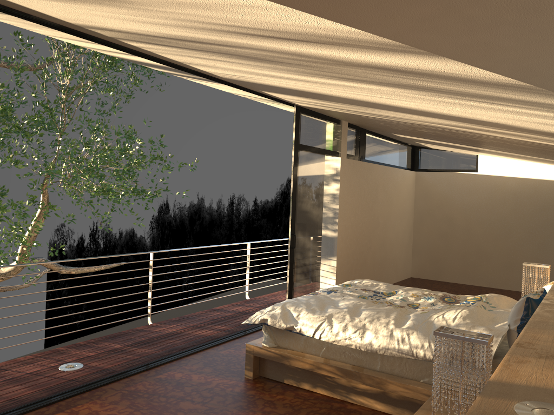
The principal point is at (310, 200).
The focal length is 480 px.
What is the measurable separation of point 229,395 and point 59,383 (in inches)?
49.2

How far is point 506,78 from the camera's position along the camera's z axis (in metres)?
2.38

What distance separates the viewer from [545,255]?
25.5 feet

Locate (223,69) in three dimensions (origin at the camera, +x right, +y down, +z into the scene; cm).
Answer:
(-69, -103, 379)

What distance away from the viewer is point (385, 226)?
7.80 m

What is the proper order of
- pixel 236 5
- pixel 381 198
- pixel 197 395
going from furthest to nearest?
pixel 381 198
pixel 197 395
pixel 236 5

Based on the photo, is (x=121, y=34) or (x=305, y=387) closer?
(x=121, y=34)

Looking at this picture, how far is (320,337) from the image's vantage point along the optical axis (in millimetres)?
3457

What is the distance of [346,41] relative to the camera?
7.27ft

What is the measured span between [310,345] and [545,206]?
5.78 metres

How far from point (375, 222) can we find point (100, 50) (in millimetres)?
4671

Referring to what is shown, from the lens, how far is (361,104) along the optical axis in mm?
4388

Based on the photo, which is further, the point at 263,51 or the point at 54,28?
the point at 54,28

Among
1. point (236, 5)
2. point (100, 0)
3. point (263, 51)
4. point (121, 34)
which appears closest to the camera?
point (236, 5)

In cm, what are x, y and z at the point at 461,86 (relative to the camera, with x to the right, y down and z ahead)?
(87, -66, 276)

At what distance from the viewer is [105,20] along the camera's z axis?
271cm

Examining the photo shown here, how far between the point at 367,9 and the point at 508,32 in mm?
573

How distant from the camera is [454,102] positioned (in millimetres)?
3362

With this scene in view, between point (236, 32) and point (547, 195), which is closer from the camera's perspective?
point (236, 32)

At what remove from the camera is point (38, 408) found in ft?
10.1

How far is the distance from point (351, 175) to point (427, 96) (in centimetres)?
337

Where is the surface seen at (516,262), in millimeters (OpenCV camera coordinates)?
(3442, 1047, 7994)

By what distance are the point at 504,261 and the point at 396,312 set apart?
17.2ft
